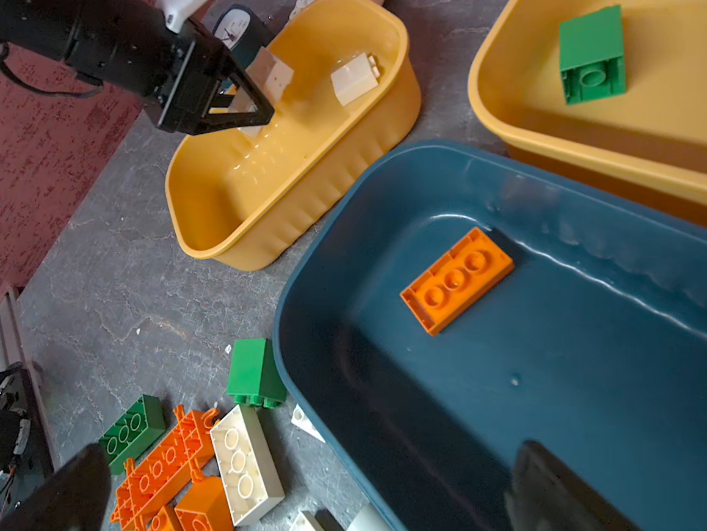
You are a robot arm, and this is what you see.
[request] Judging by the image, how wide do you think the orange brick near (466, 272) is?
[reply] 0.035 m
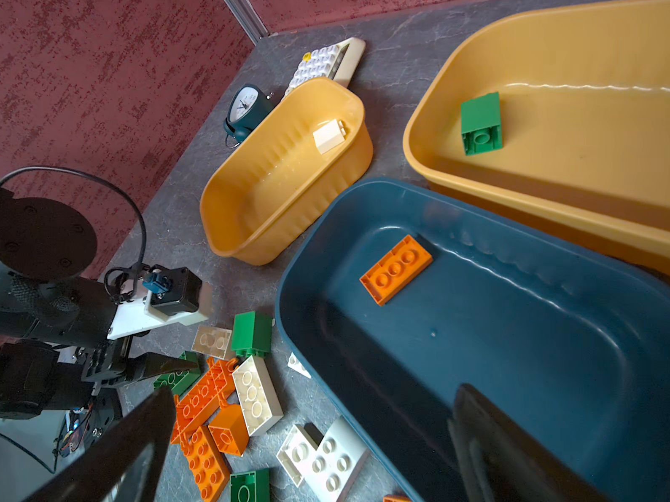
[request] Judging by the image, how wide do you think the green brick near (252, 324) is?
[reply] 0.044 m
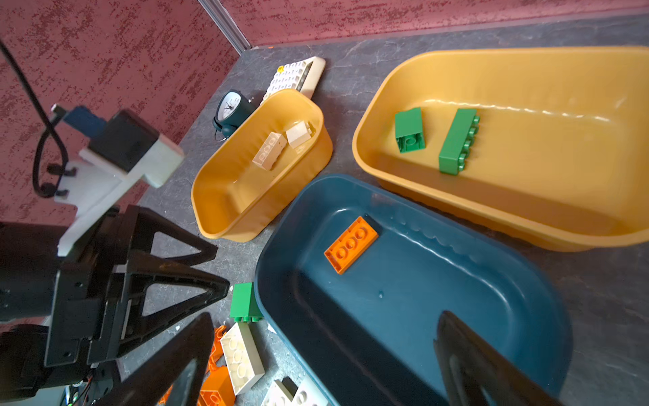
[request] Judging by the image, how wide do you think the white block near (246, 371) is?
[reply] 0.043 m
